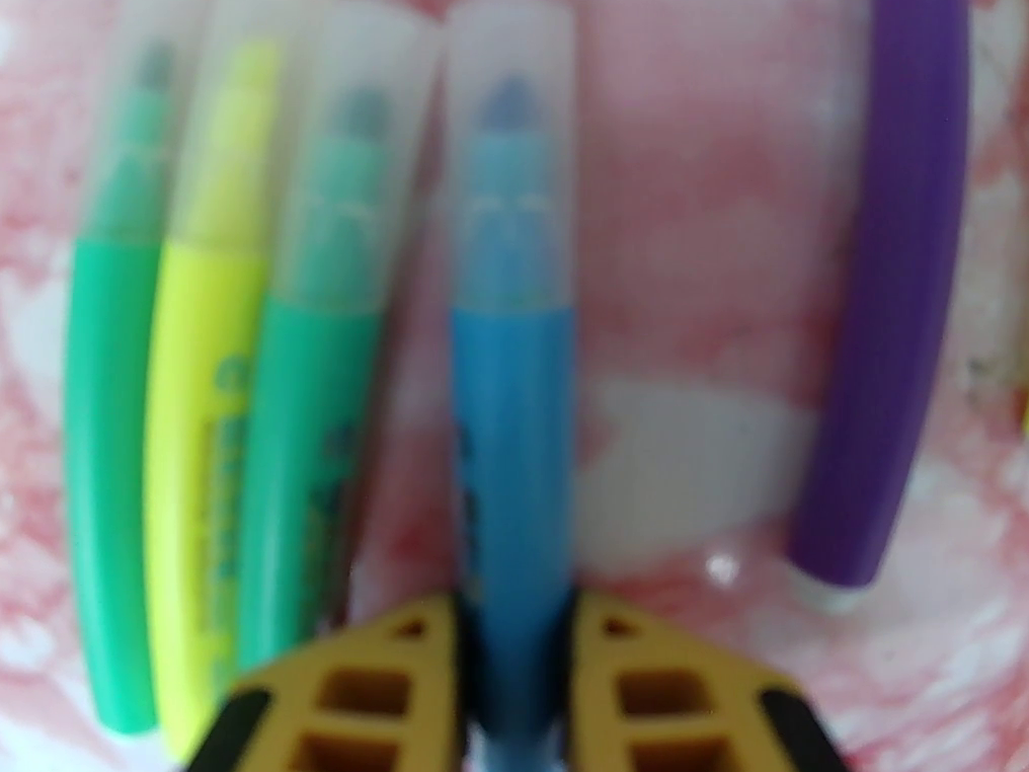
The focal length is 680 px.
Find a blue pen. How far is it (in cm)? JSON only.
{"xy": [511, 42], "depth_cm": 7.3}
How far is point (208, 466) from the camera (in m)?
0.078
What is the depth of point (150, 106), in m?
0.079
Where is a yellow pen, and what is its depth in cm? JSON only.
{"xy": [268, 6], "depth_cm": 7.9}
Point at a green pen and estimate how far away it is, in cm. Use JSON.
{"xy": [368, 106], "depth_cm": 7.7}
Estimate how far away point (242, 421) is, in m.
0.078
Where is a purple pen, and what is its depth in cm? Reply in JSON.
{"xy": [912, 186], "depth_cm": 7.3}
